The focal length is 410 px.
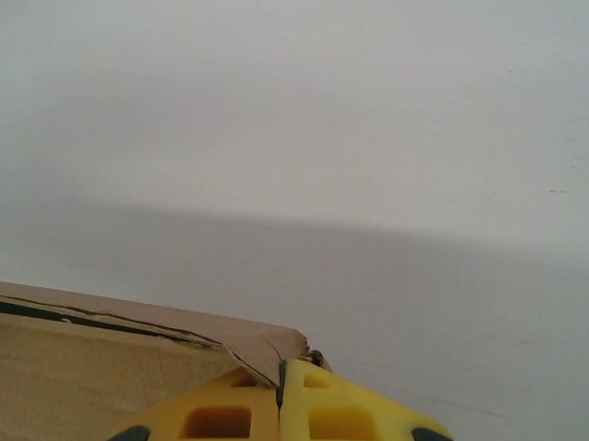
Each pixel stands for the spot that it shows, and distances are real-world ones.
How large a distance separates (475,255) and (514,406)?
7.0 cm

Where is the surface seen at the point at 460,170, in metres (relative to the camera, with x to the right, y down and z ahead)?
(0.093, -0.028, 0.233)

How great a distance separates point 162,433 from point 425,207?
0.639 ft

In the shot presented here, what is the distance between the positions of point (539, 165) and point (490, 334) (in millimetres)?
97

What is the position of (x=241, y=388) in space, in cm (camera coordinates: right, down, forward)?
(-1.0, 3.2, 7.7)

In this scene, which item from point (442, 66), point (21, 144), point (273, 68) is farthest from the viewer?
point (21, 144)

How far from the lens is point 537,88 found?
0.245 m

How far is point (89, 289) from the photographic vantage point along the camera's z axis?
26.4 centimetres

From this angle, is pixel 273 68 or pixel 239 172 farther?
pixel 273 68

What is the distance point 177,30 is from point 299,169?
0.212 metres

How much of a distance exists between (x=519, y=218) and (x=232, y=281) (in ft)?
0.514

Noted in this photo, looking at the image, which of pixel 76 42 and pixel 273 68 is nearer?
pixel 273 68

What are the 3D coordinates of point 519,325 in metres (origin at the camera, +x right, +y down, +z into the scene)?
(0.102, 0.048, 0.188)

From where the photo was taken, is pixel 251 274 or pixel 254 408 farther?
pixel 251 274

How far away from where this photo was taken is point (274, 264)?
0.776ft

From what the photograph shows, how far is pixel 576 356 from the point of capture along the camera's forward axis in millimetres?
177

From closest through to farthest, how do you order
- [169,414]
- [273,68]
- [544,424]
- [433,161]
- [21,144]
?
1. [169,414]
2. [544,424]
3. [433,161]
4. [273,68]
5. [21,144]

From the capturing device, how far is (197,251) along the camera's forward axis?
255 millimetres

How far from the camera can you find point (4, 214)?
1.062ft

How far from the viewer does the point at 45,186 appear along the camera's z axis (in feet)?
1.069

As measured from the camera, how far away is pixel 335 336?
0.208 meters

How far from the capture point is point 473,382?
18.2cm

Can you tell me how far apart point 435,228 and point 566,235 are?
0.196ft
